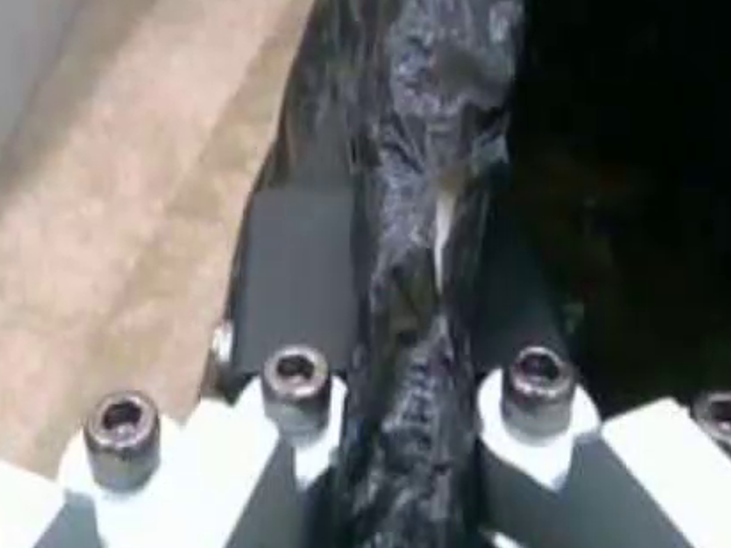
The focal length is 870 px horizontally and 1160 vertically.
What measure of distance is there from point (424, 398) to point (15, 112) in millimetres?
615

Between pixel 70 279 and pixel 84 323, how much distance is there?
0.119 feet

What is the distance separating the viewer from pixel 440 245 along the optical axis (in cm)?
10.0

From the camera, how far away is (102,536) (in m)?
0.09

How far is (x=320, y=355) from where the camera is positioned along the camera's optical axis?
10.0cm

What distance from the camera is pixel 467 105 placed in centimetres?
10.3

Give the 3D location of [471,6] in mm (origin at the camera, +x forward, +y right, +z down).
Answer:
(105, 13, -24)

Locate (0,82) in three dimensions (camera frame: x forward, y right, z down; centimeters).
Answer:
(60.7, -26.6, -10.4)

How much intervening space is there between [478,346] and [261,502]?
1.24 inches

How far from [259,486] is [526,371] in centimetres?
3.3

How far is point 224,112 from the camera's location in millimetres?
717

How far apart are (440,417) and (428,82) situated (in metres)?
0.03

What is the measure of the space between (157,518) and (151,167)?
600 mm

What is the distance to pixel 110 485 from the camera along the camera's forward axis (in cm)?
8.8

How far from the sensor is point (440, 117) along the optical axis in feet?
0.34

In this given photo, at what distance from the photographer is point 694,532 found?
77mm

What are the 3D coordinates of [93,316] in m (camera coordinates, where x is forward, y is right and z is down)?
(0.552, -0.176, 0.020)

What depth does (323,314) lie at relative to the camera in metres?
0.11
